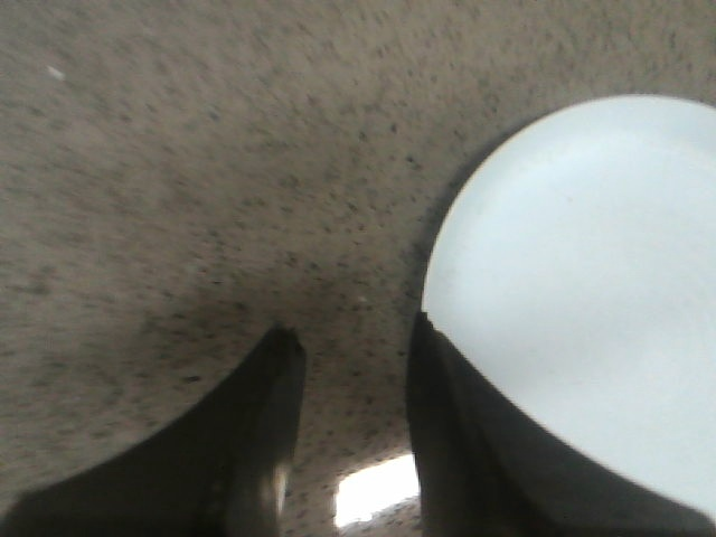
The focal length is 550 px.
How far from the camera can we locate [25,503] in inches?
2.39

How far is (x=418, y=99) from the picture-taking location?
226 millimetres

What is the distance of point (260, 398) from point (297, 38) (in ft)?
0.570

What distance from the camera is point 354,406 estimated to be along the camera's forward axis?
20.0 cm

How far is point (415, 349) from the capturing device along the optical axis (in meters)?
0.132

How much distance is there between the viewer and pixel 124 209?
0.206 m

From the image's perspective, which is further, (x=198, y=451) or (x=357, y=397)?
(x=357, y=397)

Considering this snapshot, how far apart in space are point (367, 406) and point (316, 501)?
0.037m

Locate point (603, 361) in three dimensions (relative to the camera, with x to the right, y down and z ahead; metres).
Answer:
(0.093, 0.045, 0.211)

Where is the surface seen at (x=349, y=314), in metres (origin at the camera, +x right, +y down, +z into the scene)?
(-0.004, 0.027, 0.207)

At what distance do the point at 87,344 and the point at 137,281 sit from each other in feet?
0.088

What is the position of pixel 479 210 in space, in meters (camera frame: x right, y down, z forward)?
(0.045, -0.012, 0.203)

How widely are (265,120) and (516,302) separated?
121mm

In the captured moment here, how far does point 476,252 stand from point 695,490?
0.397ft

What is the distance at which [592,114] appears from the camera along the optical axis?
0.704 feet

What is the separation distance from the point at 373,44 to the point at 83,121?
118 mm

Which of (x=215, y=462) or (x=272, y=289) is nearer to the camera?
(x=215, y=462)

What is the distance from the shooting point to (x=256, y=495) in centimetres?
8.3

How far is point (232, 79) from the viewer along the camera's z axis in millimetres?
219

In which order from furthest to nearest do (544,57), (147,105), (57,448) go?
(544,57), (147,105), (57,448)

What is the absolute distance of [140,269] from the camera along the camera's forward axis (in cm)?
20.2

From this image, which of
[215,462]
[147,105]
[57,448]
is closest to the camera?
[215,462]

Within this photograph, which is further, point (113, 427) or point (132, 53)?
point (132, 53)
